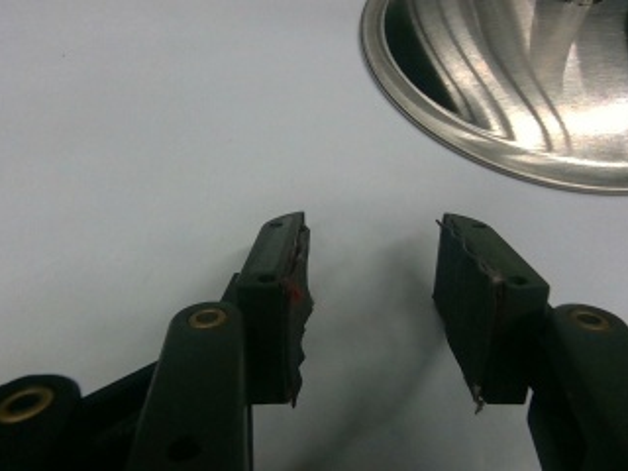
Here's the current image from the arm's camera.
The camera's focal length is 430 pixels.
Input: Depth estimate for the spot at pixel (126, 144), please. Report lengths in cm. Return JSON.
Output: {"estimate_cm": 14.1}
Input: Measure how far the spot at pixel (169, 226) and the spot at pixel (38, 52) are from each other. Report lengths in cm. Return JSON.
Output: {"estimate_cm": 10.3}
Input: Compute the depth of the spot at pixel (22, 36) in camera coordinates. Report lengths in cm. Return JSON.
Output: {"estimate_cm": 17.3}
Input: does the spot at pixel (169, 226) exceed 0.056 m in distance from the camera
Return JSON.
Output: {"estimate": true}
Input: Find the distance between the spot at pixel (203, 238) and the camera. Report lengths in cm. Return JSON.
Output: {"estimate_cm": 12.2}
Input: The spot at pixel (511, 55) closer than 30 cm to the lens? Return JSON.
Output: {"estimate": true}
